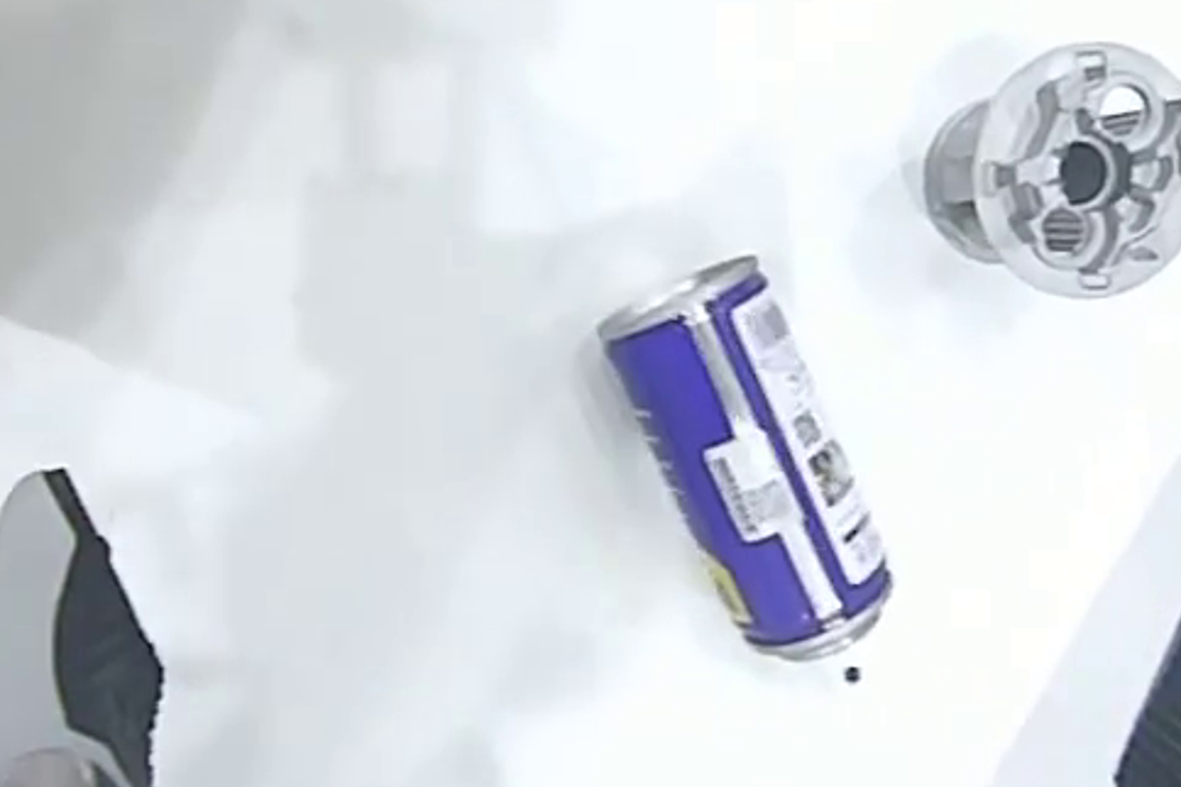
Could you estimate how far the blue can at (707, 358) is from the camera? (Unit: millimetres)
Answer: I'd say 279 millimetres.
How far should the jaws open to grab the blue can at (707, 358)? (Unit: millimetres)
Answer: Best guess: 40 millimetres.
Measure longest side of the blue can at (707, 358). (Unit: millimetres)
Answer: Maybe 96 millimetres.
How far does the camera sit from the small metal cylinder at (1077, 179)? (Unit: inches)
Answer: Estimated at 10.3 inches.
